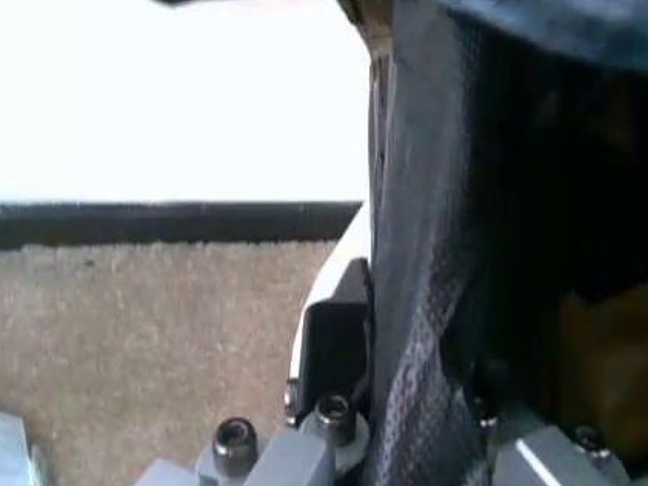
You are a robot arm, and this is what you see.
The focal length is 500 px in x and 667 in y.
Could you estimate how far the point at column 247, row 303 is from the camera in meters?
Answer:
The depth is 0.550 m.
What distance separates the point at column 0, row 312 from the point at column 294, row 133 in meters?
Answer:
I'd say 0.312 m.
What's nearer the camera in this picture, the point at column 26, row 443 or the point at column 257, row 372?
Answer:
The closer one is the point at column 26, row 443.
